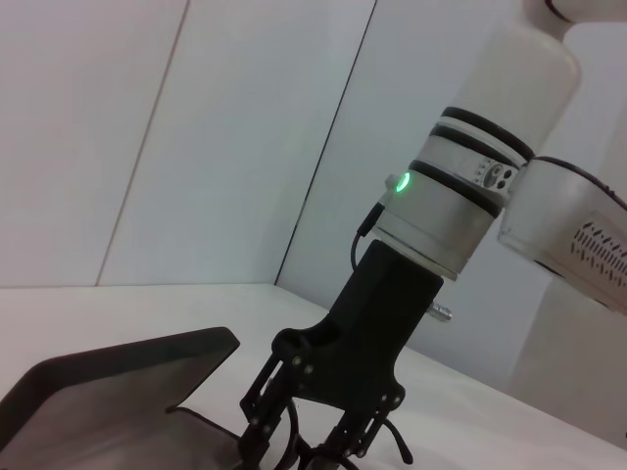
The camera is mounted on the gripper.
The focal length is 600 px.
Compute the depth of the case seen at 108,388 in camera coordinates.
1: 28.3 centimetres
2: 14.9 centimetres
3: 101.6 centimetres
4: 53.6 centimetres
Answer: 1: 28.3 centimetres
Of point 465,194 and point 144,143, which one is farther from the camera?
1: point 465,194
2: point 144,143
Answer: 2: point 144,143
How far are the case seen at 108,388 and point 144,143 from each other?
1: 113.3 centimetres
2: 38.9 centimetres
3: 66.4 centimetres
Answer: 2: 38.9 centimetres
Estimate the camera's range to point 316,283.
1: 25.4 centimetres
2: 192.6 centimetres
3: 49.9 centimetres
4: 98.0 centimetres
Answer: 4: 98.0 centimetres
